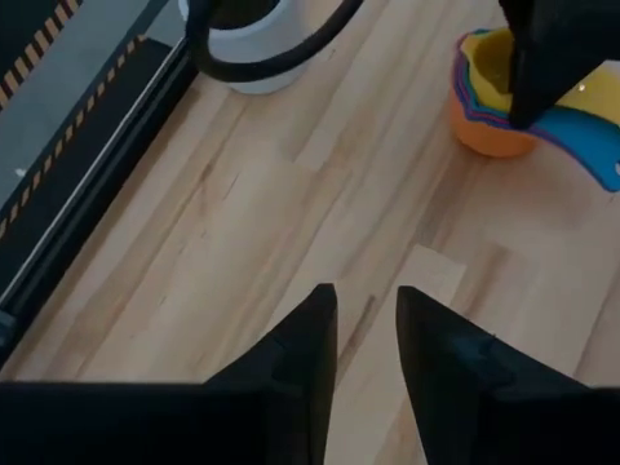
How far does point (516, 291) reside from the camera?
29.1cm

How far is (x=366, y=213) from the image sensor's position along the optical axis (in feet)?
1.083

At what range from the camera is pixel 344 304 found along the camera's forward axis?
313 millimetres

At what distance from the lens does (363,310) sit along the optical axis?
309 millimetres

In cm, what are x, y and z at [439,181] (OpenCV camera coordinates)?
(10.3, -4.0, 32.5)

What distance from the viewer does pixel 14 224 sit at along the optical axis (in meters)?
1.436

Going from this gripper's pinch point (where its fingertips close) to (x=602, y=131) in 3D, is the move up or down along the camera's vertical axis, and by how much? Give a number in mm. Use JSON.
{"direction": "up", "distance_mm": 82}

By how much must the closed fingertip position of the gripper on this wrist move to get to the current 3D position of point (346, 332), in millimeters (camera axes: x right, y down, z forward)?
(11, 54, 199)

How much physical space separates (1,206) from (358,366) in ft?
5.290

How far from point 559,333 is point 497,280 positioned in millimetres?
54

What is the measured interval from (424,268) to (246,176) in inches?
6.57

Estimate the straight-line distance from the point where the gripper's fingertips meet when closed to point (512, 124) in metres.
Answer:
0.206

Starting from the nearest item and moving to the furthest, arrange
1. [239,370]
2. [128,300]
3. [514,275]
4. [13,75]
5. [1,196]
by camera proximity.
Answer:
[239,370] < [514,275] < [128,300] < [1,196] < [13,75]

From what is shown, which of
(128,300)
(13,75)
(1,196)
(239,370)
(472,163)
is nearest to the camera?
(239,370)

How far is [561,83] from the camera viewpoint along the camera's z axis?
0.224 m

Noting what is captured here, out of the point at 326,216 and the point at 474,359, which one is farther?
the point at 326,216

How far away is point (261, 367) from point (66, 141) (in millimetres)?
1688

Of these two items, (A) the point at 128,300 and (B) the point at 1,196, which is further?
(B) the point at 1,196

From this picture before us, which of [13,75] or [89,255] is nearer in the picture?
[89,255]

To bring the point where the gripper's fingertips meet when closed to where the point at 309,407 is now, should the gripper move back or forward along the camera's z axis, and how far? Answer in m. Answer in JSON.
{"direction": "back", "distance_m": 0.049}

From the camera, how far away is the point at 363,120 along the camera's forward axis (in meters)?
0.354

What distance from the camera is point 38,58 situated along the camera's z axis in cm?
164.4

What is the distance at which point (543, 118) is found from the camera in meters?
0.248

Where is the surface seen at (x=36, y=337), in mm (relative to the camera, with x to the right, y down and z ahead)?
(-226, 87, 358)

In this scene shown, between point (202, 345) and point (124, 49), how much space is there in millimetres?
1565

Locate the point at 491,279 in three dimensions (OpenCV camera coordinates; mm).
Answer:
(133, 34, 297)

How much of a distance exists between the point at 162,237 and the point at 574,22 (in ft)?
1.044
